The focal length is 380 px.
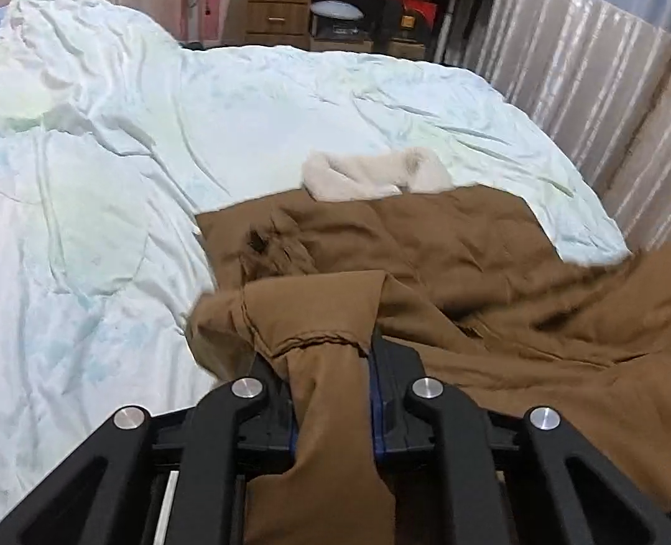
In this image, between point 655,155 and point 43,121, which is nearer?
point 43,121

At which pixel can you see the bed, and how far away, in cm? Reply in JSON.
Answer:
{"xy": [23, 228], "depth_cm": 43.8}

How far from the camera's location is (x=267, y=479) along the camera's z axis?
0.07 metres

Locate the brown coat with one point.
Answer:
[458, 259]

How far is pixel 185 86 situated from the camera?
792 millimetres

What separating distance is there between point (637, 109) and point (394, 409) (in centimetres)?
156.7

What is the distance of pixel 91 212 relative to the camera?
0.51m

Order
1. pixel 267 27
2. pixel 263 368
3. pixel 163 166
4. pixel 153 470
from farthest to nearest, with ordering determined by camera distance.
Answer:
pixel 267 27, pixel 163 166, pixel 263 368, pixel 153 470

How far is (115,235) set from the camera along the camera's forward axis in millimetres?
505

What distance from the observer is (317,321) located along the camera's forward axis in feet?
0.34

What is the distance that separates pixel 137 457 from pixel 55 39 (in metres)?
1.06

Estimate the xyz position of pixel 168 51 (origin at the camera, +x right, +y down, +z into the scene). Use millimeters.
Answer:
(-469, -602, 858)

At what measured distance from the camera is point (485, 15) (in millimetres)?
1904

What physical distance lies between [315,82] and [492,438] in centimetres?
95.2

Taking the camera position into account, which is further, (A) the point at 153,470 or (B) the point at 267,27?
(B) the point at 267,27

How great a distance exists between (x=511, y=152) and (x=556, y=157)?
14.3 cm

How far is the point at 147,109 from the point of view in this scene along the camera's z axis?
0.70m

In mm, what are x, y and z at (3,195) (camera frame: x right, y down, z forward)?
(-541, -105, 438)

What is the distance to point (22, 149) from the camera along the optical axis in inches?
19.47
